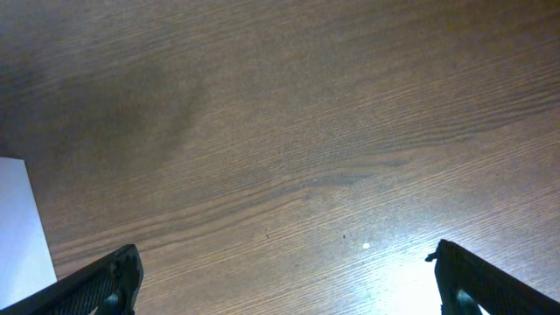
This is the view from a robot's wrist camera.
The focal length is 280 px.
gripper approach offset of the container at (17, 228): 0.103 metres
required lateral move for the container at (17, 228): Left
